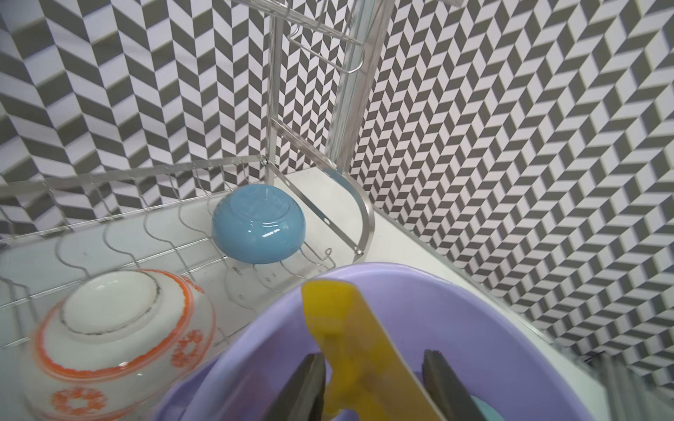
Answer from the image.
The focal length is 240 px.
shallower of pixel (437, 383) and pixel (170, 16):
pixel (437, 383)
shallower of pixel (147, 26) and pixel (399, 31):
pixel (147, 26)
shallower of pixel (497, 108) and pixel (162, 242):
pixel (162, 242)
